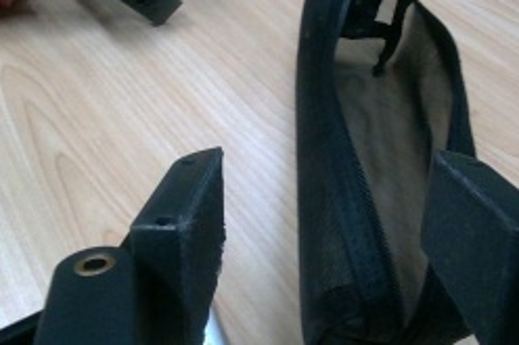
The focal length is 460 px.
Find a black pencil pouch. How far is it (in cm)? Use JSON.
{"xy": [379, 88], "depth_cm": 29.9}
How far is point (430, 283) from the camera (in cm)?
14.8
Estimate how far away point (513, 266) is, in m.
0.073
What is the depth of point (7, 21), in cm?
31.8
